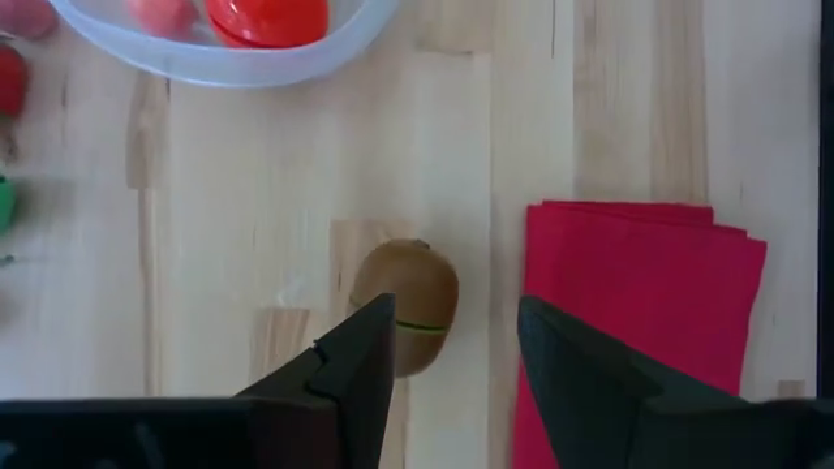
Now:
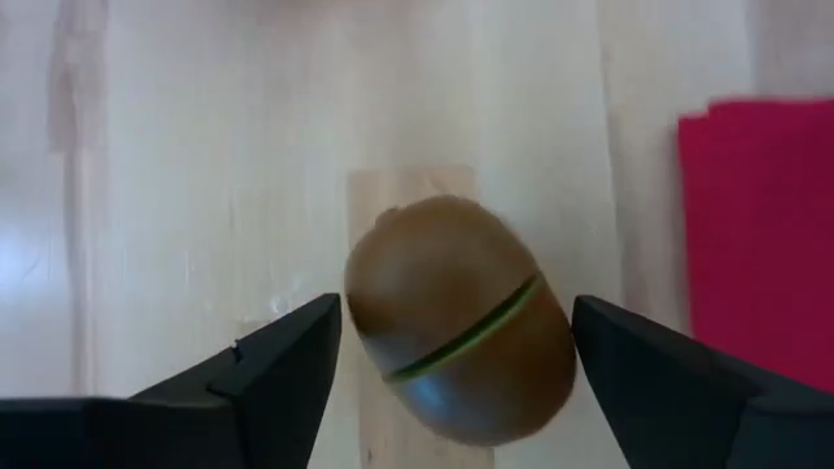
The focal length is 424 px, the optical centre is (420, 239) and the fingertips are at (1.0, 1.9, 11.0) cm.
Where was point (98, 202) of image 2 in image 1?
[162, 225]
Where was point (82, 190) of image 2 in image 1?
[151, 216]
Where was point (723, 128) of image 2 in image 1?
[549, 217]
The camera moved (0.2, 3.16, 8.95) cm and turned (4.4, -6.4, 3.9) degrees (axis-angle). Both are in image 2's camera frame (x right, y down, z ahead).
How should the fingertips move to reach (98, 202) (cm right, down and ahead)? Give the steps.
Match in image 1: (162, 225)
Lens distortion: small
With the camera's turn undone = (162, 225) rotated by (-4.4, 6.4, -3.9) degrees = (223, 273)
Parallax in x = 223 - 98 = 125 px
Pixels from centre = 223 - 420 = -197 px
Depth = (focal length * move right - pixels from centre * move ahead) / parallax = (424 * 0.2 - (-197) * 8.95) / 125 = (84.8 - (-1763.15)) / 125 = 1847.95 / 125 = 14.8 cm
Right of the camera = (x - centre x) * depth / focal length = (98 - 420) * 14.8 / 424 = -11.2 cm
Down from the camera = (y - centre y) * depth / focal length = (202 - 239) * 14.8 / 424 = -1.3 cm
From the fingertips = (right, down, depth) - fingertips = (-11.2, -1.3, 14.8) - (1.0, 1.9, 11.0) = (-12.2, -3.2, 3.8) cm
Would closing now pinch that exact spot? no
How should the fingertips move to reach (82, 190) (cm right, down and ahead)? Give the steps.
Match in image 1: (151, 216)
Lens distortion: small
With the camera's turn undone = (151, 216) rotated by (-4.4, 6.4, -3.9) degrees = (213, 265)
Parallax in x = 213 - 82 = 131 px
Pixels from centre = 213 - 420 = -207 px
Depth = (focal length * move right - pixels from centre * move ahead) / parallax = (424 * 0.2 - (-207) * 8.95) / 131 = (84.8 - (-1852.65)) / 131 = 1937.45 / 131 = 14.8 cm
Right of the camera ~ -12.0 cm
Down from the camera ~ -1.7 cm
From the fingertips = (right, down, depth) - fingertips = (-12.0, -1.7, 14.8) - (1.0, 1.9, 11.0) = (-13.0, -3.6, 3.8) cm
Would closing now pinch that exact spot? no
